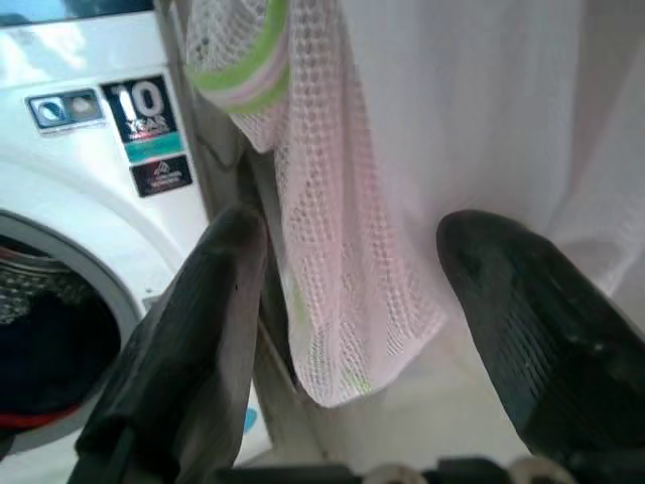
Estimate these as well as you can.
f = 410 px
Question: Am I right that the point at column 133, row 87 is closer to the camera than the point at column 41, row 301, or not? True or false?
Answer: true

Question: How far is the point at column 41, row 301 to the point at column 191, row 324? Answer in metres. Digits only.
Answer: 0.527

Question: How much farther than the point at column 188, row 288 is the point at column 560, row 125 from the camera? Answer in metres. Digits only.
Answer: 0.023

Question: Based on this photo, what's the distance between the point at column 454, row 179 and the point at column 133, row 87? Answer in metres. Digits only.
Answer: 0.303

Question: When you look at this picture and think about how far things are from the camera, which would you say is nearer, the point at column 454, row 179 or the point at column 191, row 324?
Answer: point at column 191, row 324

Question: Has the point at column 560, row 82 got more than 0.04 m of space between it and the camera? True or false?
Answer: true

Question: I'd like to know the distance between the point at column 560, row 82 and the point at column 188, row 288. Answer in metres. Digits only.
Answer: 0.083

